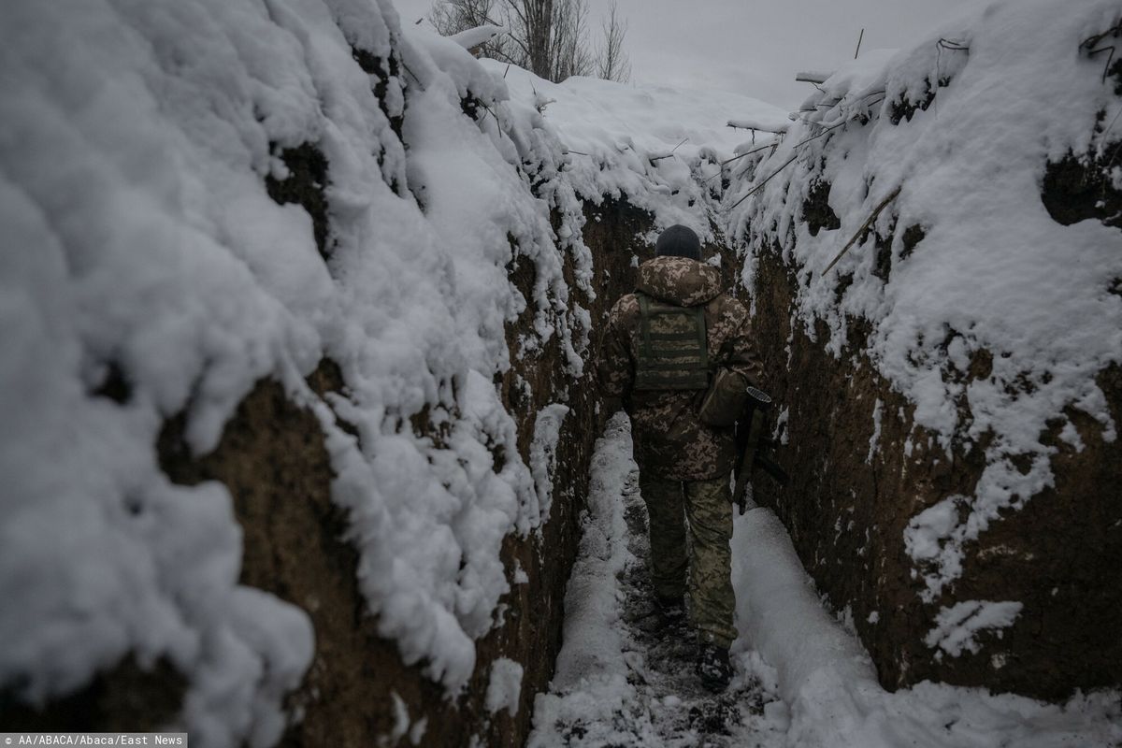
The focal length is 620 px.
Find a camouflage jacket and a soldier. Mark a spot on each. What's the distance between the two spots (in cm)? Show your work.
Camouflage jacket: at (678, 409), depth ≈ 241.0 cm
Soldier: at (674, 434), depth ≈ 238.9 cm
Difference in the image plane ≈ 9.5 cm
Depth difference = 241.0 - 238.9 = 2.1 cm
Distance = √(difference in the image plane² + depth difference²) = √(9.5² + 2.1²) = 9.7 cm
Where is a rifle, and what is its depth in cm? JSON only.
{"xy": [756, 448], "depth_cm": 246.3}
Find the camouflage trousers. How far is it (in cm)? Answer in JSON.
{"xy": [702, 550], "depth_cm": 239.8}
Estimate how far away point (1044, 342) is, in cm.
170.7
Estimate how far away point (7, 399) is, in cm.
81.5
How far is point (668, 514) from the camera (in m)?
2.522
